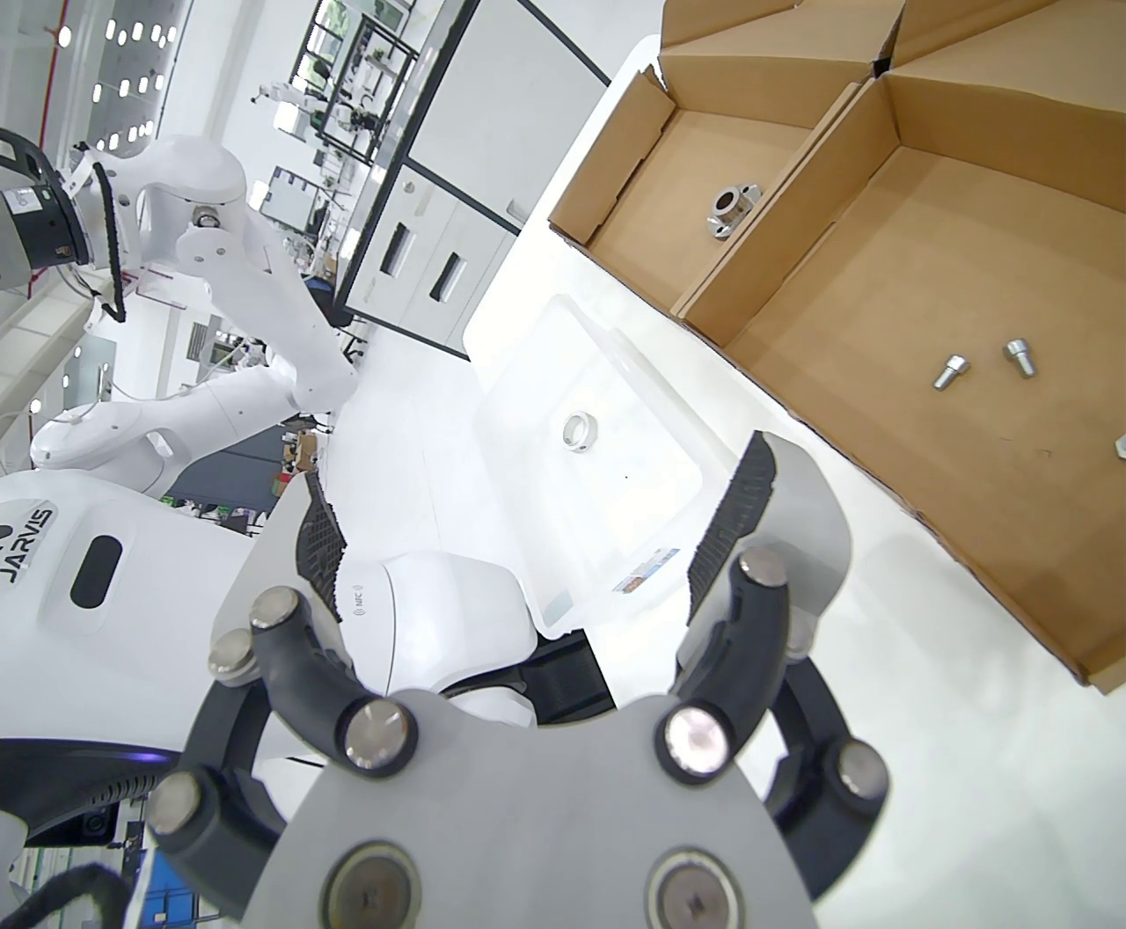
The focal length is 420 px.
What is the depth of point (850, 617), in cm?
26.0
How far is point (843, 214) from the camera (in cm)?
32.1
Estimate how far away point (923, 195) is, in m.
0.276
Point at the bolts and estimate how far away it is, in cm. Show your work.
Pixel: (951, 374)
Endpoints: (934, 387), (964, 357)
Size in the image = √((964 - 934)² + (387 - 357)²) = 42 px
True size ≈ 2.4 cm
Distance = focal length · true size / size in the image = 420 · 2.4 / 42 = 24.0 cm
